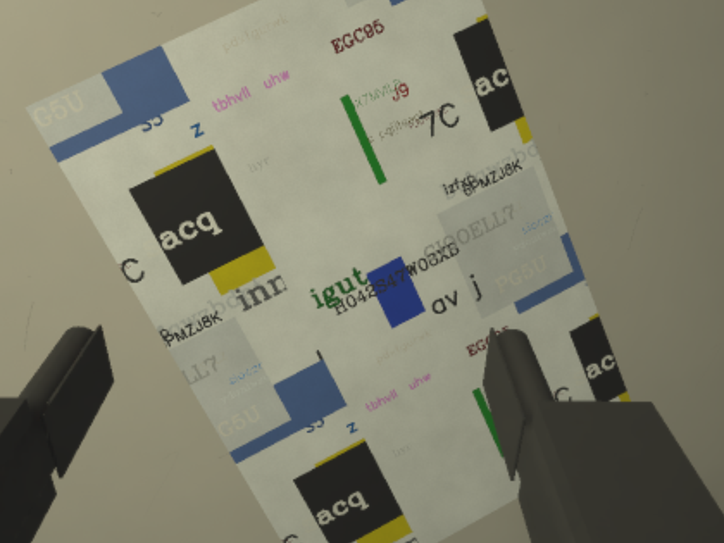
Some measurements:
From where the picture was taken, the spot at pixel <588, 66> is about 30.6 centimetres away.
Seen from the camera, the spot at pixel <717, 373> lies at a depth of 36.1 centimetres.
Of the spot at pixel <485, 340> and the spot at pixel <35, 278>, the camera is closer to the spot at pixel <35, 278>.
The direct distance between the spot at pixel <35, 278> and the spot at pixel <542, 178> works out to 25.1 centimetres.
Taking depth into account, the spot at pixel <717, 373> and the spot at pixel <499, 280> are 15.4 centimetres apart.
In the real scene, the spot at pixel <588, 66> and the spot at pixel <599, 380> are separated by 17.1 centimetres, point to point.
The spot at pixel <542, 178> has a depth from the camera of 31.3 centimetres.
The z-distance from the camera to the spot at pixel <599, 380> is 34.5 centimetres.
